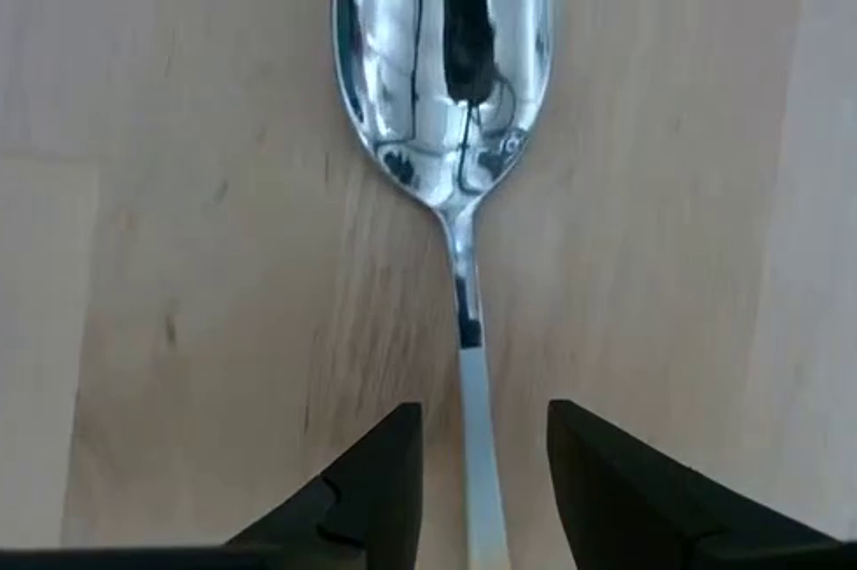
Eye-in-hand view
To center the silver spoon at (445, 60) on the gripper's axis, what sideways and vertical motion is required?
0.7 centimetres to the left, then 6.5 centimetres up
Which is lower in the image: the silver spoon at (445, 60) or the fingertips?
the fingertips
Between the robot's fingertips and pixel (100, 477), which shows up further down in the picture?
pixel (100, 477)
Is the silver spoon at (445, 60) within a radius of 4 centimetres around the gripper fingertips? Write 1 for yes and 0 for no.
0
